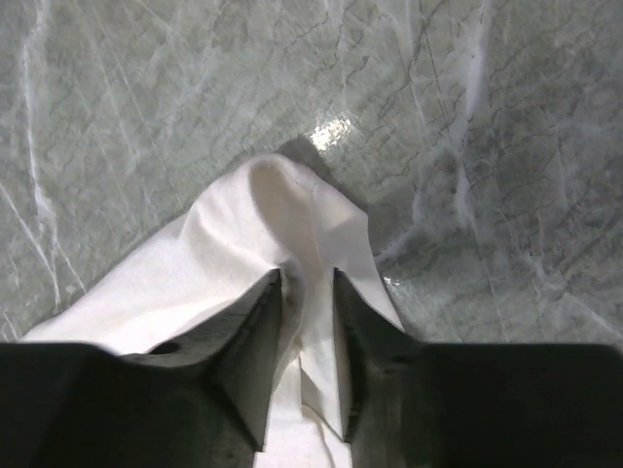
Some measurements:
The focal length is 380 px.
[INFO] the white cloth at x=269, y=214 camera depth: 14.6cm
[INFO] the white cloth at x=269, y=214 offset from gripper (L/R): 1.4cm to the left
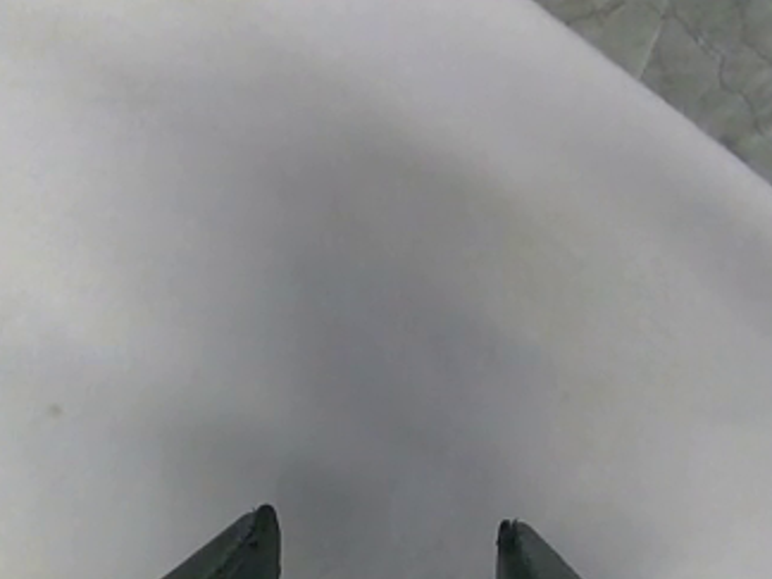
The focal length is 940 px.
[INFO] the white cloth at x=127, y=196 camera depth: 13.8cm
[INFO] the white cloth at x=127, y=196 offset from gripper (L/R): 3.8cm to the left
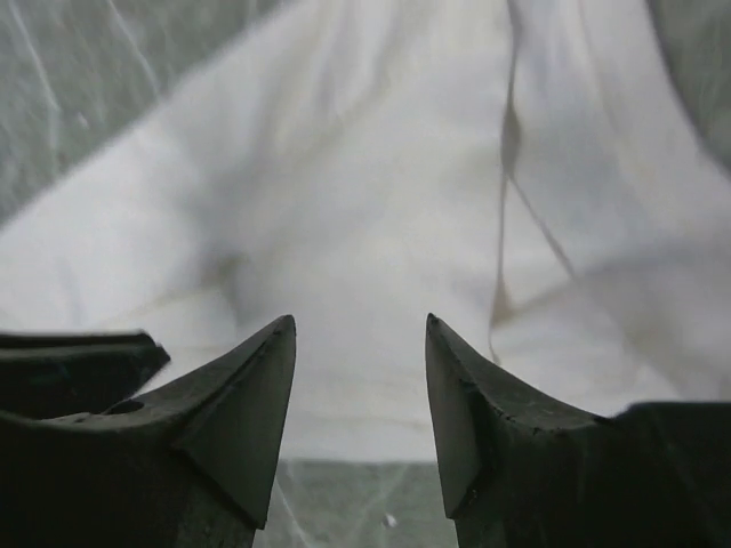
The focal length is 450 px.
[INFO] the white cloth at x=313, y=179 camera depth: 26.3cm
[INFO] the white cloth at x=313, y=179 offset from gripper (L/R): 3.2cm to the left
